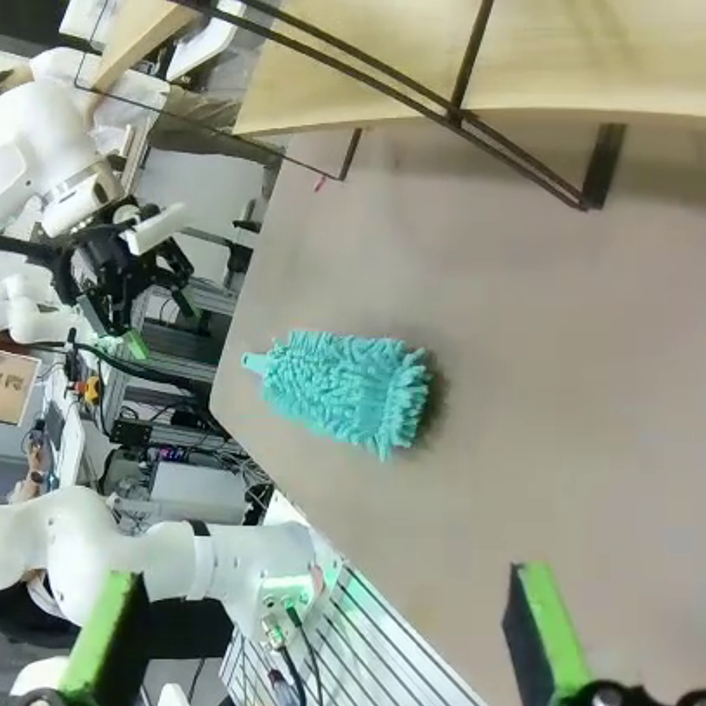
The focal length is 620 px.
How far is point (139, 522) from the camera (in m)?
2.552
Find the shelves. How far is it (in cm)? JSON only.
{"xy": [653, 70], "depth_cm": 23.6}
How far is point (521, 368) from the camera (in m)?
0.491
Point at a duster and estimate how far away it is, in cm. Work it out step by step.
Location: (340, 389)
Opposite edges: (316, 434), (353, 335)
Apparent size = √((353 - 316)² + (434 - 335)²) = 106 px
Physical size ≈ 11.6 cm
Distance from the camera = focal length · physical size / apparent size = 620 · 11.6 / 106 = 67.8 cm
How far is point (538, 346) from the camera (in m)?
0.479
